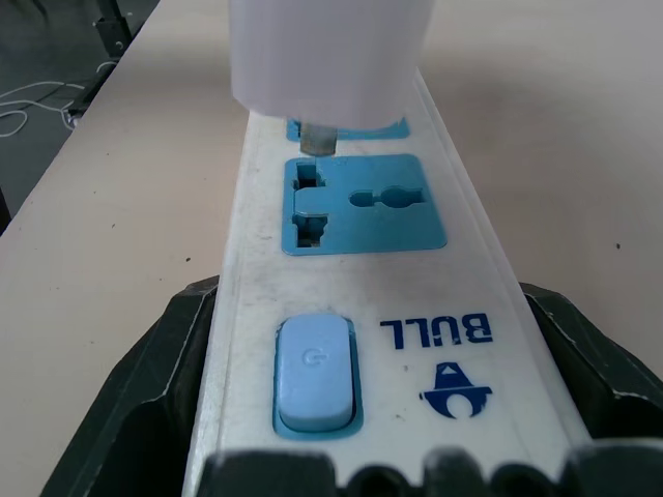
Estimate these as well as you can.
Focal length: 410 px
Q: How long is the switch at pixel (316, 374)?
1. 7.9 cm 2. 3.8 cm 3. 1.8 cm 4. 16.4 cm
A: 3
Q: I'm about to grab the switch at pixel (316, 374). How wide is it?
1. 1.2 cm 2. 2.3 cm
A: 1
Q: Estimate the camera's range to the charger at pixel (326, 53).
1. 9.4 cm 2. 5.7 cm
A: 2
